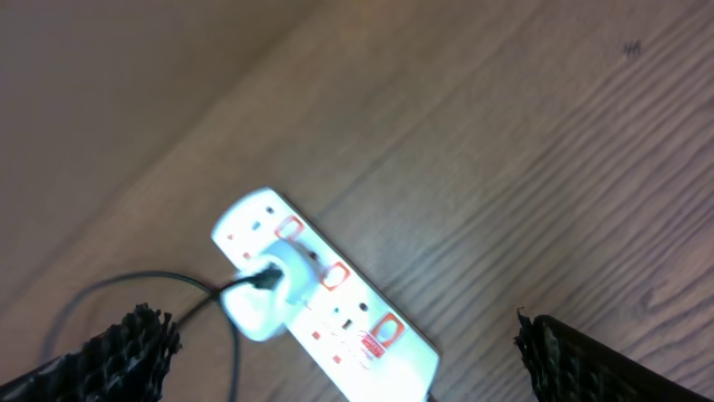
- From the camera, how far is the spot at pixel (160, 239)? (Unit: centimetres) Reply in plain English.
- Roughly 35.2 centimetres from the viewpoint.
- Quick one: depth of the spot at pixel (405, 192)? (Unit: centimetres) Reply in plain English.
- It's 30.0 centimetres away.
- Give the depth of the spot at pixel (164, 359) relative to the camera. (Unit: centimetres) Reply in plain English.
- Depth: 9.1 centimetres.
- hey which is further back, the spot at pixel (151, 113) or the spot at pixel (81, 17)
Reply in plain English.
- Probably the spot at pixel (151, 113).
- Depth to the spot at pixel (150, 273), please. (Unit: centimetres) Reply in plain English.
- 34.6 centimetres, roughly.
